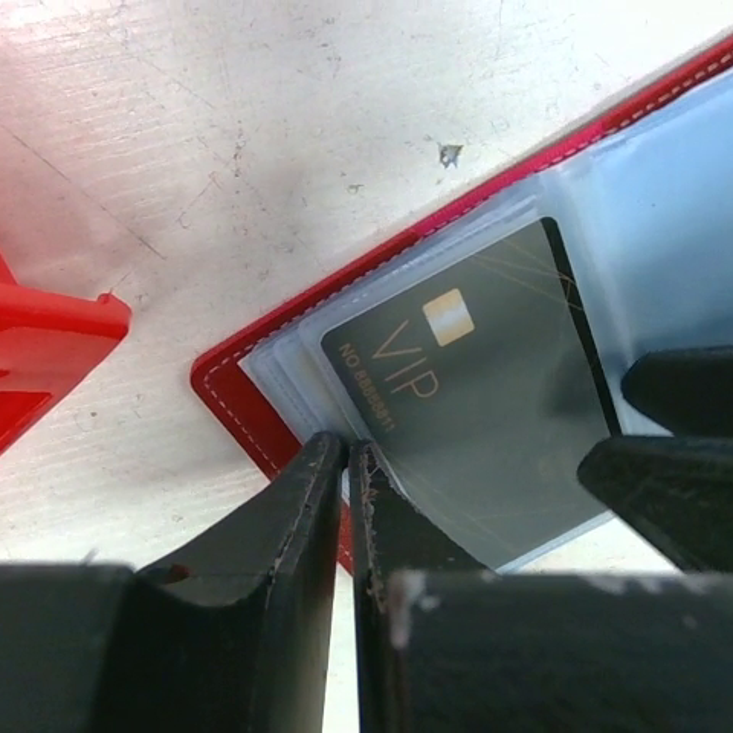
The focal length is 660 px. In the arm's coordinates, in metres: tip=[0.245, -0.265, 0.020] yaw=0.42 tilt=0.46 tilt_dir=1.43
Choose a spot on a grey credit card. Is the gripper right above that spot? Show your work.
Grey credit card: pixel (466, 359)
Going straight down, the gripper lands at: (332, 422)
Offset right in the picture ≈ 0.030 m
Offset up in the picture ≈ 0.018 m
Picture right, in the arm's axes = (cos(yaw), sin(yaw)) = (cos(0.42), sin(0.42)) = (0.913, 0.408)
Picture up, in the arm's axes = (-sin(yaw), cos(yaw)) = (-0.408, 0.913)
Move = offset right × picture right + offset up × picture up = 0.030 × (0.913, 0.408) + 0.018 × (-0.408, 0.913) = (0.020, 0.029) m
New position = tip + move = (0.245, -0.265) + (0.020, 0.029) = (0.265, -0.236) m
Distance to move = √(0.020² + 0.029²) = 0.035 m
Lined up (within 0.02 m)? 0.035 ≥ 0.02, so no
